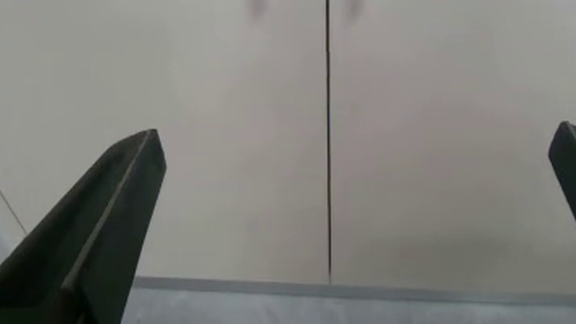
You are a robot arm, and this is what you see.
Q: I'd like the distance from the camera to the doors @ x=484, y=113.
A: The depth is 45.7 centimeters.
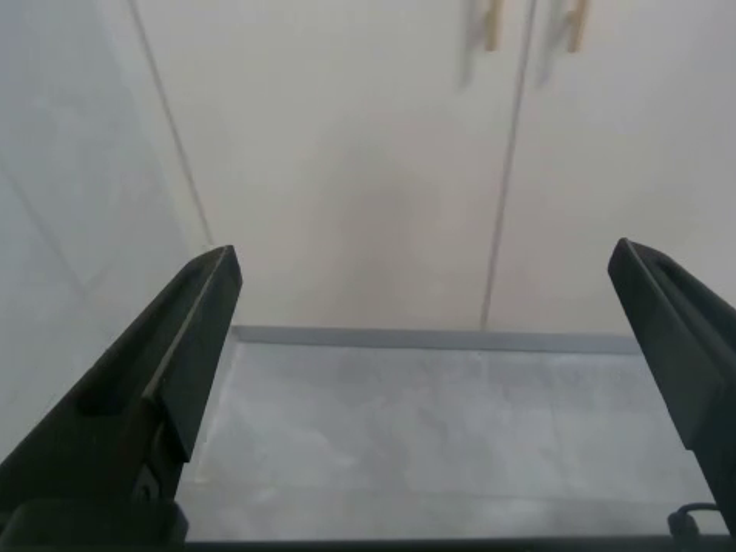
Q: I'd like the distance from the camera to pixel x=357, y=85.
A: The depth is 51.7 centimeters.
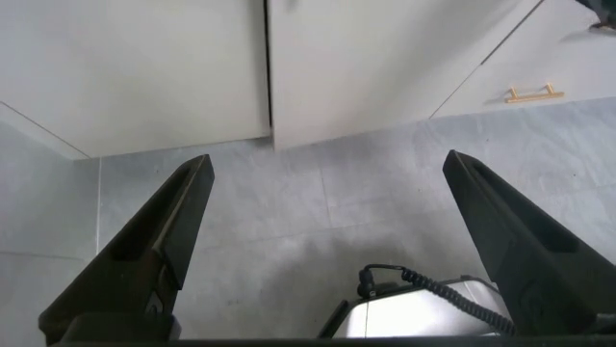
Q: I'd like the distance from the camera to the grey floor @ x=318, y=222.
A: The depth is 76.4 centimeters.
